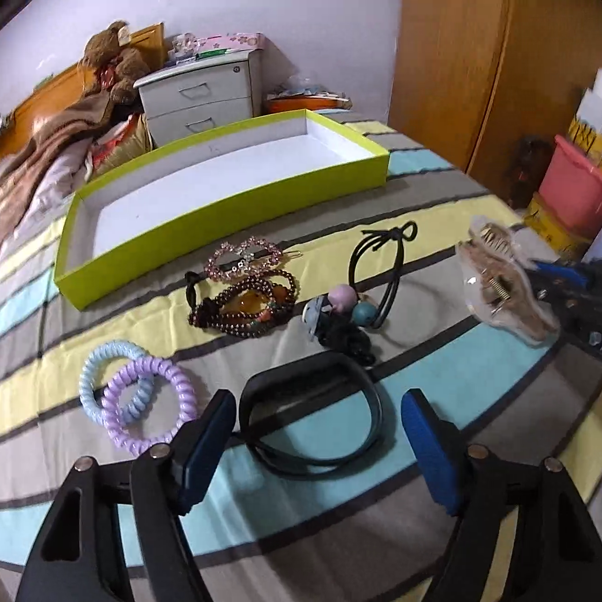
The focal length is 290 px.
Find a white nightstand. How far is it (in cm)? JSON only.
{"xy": [196, 97], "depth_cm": 66.2}
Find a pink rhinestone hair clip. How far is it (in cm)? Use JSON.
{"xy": [247, 266], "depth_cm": 16.7}
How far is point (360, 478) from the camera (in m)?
0.112
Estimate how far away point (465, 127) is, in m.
0.553
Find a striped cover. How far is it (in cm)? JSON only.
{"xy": [366, 534], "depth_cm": 9.8}
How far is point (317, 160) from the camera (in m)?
0.252
